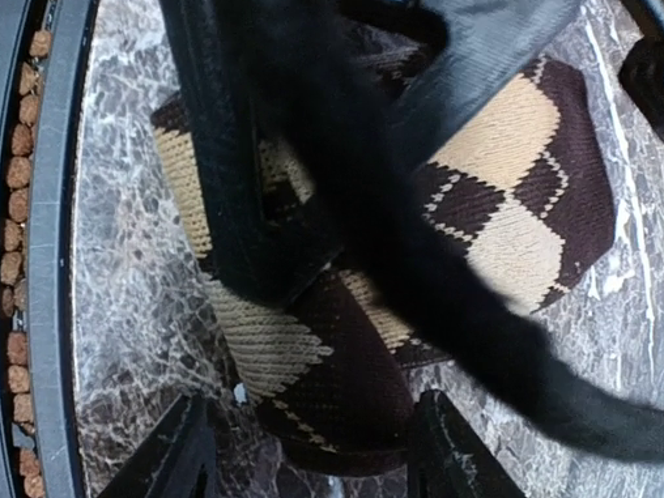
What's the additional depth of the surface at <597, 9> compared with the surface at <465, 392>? 1.7 inches
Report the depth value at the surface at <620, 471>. 6.7 inches
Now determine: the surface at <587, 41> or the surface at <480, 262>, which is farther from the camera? The surface at <587, 41>
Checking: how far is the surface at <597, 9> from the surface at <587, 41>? 1.2 inches
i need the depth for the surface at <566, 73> 5.0 inches
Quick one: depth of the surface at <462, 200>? 4.4 inches
